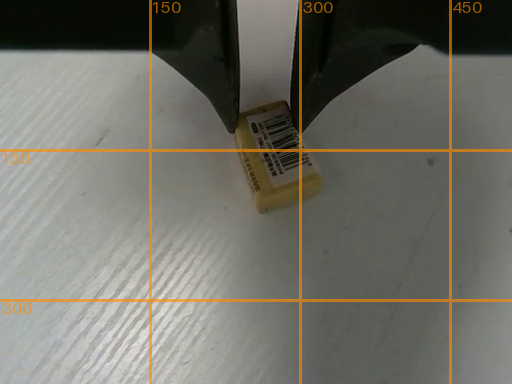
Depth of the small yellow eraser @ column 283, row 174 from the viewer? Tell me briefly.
Maybe 12.9 cm.

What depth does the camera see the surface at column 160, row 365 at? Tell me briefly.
Depth: 12.2 cm.

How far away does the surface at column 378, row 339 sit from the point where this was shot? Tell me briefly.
I'd estimate 12.5 cm.

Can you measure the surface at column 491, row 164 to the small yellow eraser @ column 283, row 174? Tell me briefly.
approx 7.8 cm

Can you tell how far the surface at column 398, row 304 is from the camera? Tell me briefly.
The depth is 12.9 cm.

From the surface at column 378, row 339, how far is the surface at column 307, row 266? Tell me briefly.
Straight line: 3.0 cm.

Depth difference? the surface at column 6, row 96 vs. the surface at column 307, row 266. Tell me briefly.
The surface at column 6, row 96 is farther by 2.1 cm.

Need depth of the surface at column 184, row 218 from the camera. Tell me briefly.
It's about 13.7 cm away.

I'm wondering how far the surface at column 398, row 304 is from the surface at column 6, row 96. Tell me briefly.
That's roughly 16.0 cm.

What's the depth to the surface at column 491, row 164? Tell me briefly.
It's about 14.6 cm away.

